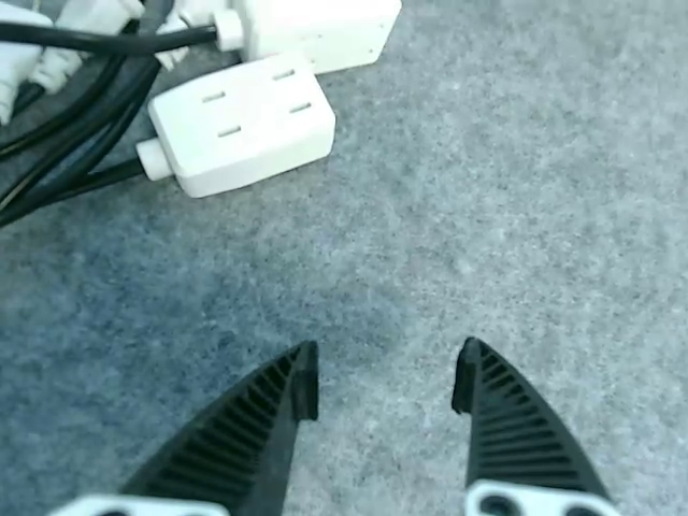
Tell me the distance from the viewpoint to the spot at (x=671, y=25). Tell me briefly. Its depth is about 8.5 in.
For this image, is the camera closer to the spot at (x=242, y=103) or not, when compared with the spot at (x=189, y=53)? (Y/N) Y
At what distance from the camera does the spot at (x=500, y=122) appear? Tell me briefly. It's roughly 7.2 in from the lens.
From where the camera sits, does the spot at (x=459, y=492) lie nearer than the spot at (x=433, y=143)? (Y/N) Y
